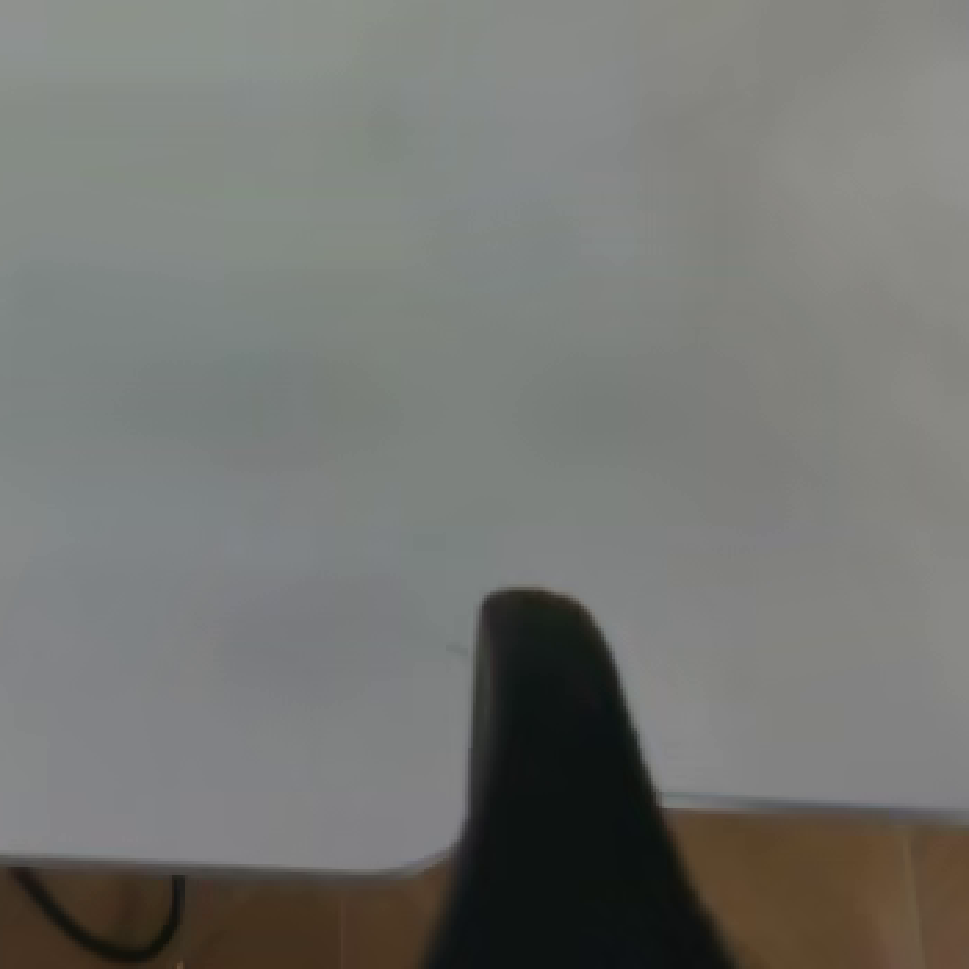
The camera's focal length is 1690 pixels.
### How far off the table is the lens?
46.3 cm.

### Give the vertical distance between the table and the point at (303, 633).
0.0 cm.

